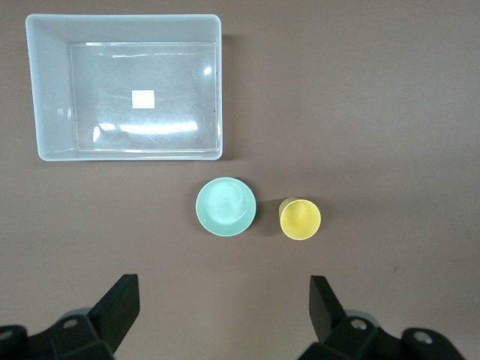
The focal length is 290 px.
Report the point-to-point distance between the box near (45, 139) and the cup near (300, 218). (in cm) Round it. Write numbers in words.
fifty centimetres
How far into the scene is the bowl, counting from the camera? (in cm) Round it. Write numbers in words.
sixty-two centimetres
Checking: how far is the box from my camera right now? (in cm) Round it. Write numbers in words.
fifty-one centimetres
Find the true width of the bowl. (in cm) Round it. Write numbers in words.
twelve centimetres
